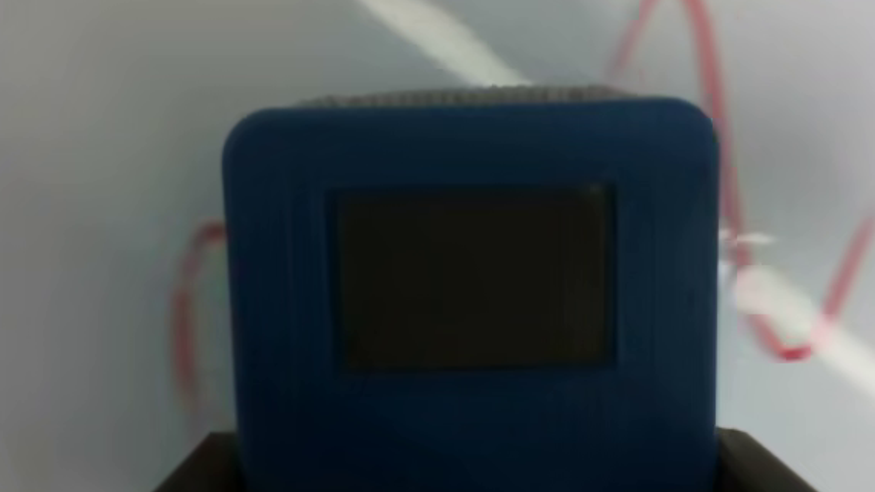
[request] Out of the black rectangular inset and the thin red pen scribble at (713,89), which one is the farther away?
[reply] the thin red pen scribble
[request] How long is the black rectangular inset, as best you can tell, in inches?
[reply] ~1.1 inches
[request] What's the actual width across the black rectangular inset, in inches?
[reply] ~0.7 inches
